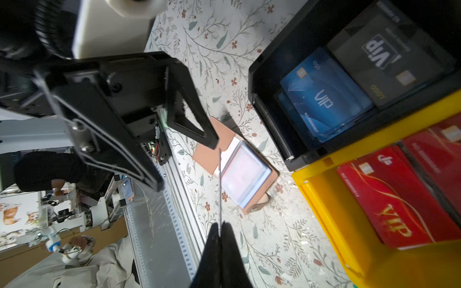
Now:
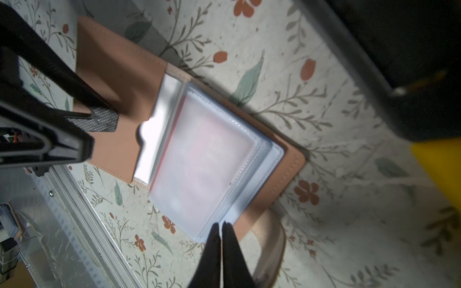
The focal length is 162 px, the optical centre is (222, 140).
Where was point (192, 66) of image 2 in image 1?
[244, 135]
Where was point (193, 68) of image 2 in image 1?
[244, 136]
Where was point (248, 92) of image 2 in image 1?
[262, 148]
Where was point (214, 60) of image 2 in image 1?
[252, 135]
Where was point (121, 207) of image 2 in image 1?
[202, 187]
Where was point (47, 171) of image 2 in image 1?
[165, 163]
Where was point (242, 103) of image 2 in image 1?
[260, 152]
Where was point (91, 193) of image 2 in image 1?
[187, 178]
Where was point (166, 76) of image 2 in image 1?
[234, 137]
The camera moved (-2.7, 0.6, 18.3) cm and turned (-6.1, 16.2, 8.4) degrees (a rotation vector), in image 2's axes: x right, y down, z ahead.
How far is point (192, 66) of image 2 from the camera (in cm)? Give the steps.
In image 1: (244, 135)
Lens distortion: small, but non-square pixels can throw off triangulation
Depth by eye: about 10.7 cm
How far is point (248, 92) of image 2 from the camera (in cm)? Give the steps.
In image 1: (262, 148)
Lens distortion: small
With the camera's turn undone = (262, 148) rotated by (6.1, -16.2, -8.4) degrees = (215, 128)
Parallax in y = 128 - 92 = 36 px
Pixels from centre = 128 - 140 = -12 px
Depth = (focal length * move down - pixels from centre * move ahead) / parallax = (162 * 0.6 - (-12) * 18.3) / 36 = (97.2 - (-219.6)) / 36 = 316.8 / 36 = 8.8 cm
